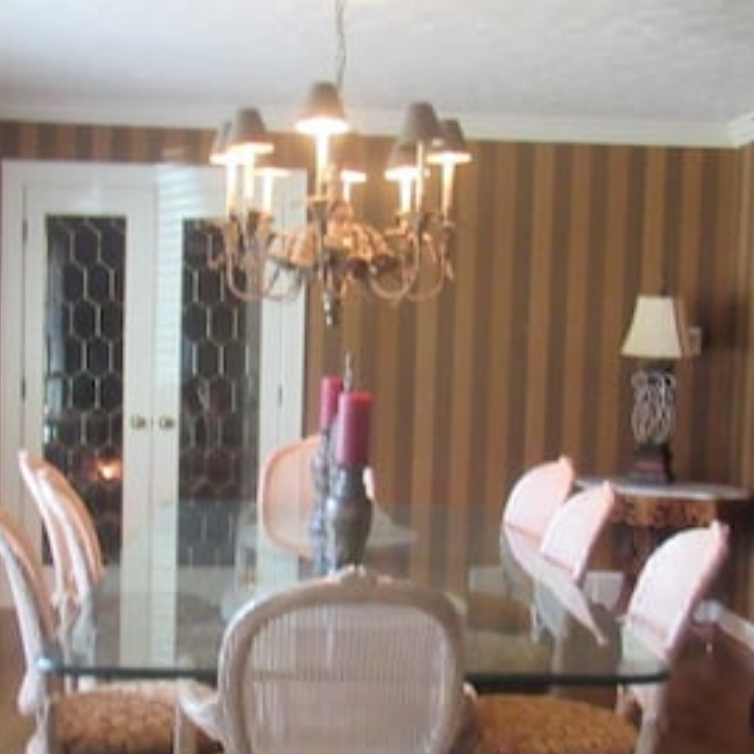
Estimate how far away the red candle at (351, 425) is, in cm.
288.9
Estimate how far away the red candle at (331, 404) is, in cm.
354.1
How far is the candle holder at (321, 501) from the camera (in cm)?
323.2
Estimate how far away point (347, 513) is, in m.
2.938
